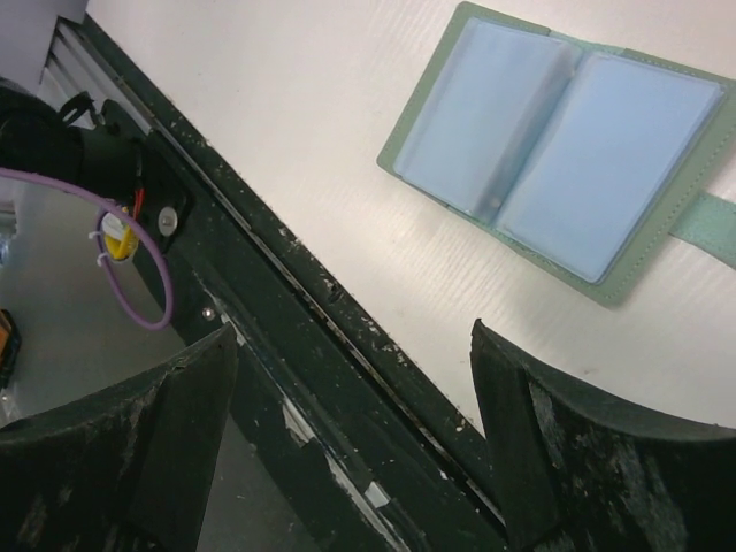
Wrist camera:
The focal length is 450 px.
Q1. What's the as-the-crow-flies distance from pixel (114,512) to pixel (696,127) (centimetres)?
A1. Looks like 23.1 cm.

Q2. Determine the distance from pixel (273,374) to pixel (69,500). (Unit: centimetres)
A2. About 28.9 cm apart.

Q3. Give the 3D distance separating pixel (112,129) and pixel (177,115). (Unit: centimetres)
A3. It's about 10.4 cm.

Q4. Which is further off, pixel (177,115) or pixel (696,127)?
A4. Pixel (177,115) is further.

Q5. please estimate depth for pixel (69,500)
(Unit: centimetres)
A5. It's 6.6 cm away.

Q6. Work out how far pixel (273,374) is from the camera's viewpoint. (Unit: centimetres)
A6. Depth: 35.0 cm.

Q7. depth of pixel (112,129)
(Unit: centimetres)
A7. Its depth is about 47.6 cm.

